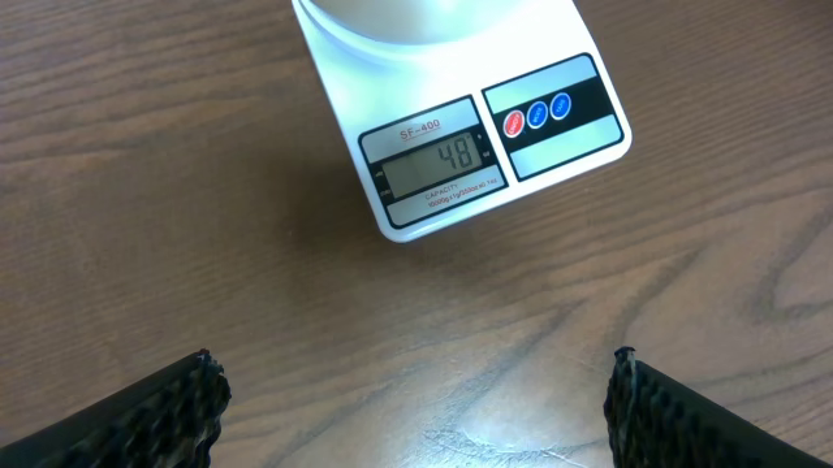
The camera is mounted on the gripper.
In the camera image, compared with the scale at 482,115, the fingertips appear lower.
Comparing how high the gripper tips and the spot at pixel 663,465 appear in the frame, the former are higher.
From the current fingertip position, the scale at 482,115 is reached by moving 1.4 in right, 1.2 in up and 6.6 in forward.
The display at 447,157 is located 6.0 in from the end effector's fingertips.
